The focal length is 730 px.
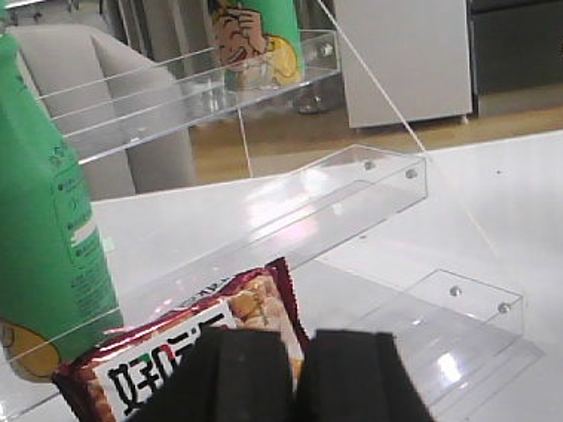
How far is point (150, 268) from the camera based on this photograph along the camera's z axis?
76.5 centimetres

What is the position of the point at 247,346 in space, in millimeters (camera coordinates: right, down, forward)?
(-5, 20, 106)

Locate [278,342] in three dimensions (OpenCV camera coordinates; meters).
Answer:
(0.000, 0.020, 0.109)

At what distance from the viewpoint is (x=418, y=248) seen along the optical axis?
694mm

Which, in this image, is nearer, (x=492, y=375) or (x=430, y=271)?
(x=492, y=375)

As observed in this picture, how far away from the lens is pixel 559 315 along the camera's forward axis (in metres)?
0.553

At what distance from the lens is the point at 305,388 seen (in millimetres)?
97

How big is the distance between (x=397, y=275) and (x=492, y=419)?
0.208 m

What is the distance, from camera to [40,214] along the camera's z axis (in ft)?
1.209

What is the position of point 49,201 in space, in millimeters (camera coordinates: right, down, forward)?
(-116, -5, 369)

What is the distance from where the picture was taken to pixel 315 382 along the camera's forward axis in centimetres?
9.5

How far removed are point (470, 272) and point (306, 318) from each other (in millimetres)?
151

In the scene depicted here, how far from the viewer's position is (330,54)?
1.862 ft

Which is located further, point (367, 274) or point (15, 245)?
point (367, 274)

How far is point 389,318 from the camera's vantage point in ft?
1.935

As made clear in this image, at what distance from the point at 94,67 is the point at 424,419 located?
5.341 feet

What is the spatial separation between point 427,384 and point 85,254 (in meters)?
0.254

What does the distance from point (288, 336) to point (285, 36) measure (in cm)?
23.5

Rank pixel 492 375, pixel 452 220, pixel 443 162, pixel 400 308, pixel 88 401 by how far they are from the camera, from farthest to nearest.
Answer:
pixel 443 162 > pixel 452 220 > pixel 400 308 > pixel 492 375 > pixel 88 401

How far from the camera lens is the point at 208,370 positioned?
0.324 feet

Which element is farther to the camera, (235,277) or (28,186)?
(235,277)

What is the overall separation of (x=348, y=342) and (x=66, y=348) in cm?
31.3

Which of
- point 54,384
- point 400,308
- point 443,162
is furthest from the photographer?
point 443,162
